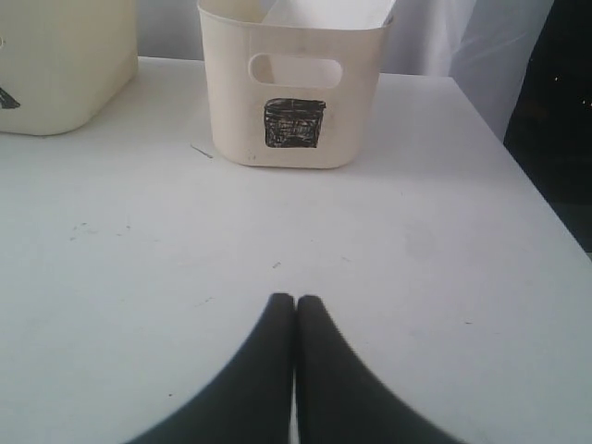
The estimated depth of pixel 207,285 from the camera is 0.314 m.
The range offset of pixel 418,24 beyond pixel 88,351 is 0.481 m.
The scene depth at pixel 407,142 is 0.495 m.
The distance from pixel 207,285 to pixel 125,228 is 0.093 m.
The distance between the lens and pixel 38,25 is 0.404 m.
The scene depth at pixel 160,343 is 0.275 m.
